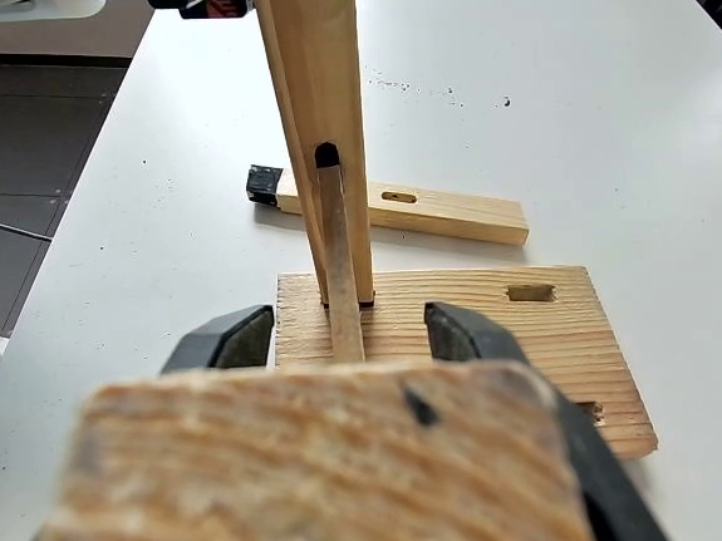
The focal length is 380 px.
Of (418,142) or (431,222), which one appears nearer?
(431,222)

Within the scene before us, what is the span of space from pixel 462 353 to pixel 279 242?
255 millimetres

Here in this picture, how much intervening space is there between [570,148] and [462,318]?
392 mm

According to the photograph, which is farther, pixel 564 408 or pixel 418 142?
pixel 418 142

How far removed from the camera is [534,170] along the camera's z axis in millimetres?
387

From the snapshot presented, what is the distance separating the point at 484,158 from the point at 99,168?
1.195 ft

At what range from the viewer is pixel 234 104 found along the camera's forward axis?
16.26 inches

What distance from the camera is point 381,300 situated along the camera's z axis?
0.248 meters

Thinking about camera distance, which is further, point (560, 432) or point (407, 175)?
point (407, 175)

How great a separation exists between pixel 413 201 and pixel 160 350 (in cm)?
23.1

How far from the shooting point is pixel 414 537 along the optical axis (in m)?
0.044

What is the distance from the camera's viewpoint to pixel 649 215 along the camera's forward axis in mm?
364

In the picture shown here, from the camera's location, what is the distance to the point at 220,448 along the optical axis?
4.9cm

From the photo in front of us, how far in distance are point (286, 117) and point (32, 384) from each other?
25.9cm

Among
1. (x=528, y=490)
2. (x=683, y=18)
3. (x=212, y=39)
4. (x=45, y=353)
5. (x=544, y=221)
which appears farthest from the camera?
(x=683, y=18)

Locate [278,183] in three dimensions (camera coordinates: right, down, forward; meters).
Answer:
(-0.071, -0.074, 0.331)

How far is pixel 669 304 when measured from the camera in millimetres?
313

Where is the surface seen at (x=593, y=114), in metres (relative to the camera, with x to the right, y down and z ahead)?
(0.259, -0.173, 0.439)

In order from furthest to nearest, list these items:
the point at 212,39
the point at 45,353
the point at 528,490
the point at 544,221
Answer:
1. the point at 212,39
2. the point at 544,221
3. the point at 45,353
4. the point at 528,490

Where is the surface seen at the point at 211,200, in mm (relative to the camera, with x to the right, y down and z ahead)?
(-133, -62, 343)

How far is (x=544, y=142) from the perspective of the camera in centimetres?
40.9

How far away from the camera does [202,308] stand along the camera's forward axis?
0.287m
